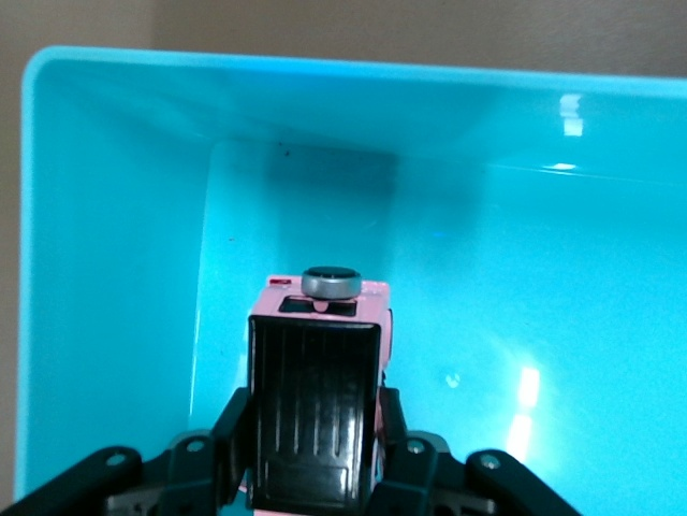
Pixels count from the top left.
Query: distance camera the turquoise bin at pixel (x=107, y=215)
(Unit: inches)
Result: 6.5 inches
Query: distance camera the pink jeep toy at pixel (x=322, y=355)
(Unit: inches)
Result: 5.6 inches
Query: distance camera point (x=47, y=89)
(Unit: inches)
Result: 5.4 inches
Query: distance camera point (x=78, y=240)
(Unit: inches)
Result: 6.1 inches
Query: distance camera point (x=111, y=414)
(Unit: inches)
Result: 7.1 inches
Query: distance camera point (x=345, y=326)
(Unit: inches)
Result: 5.5 inches
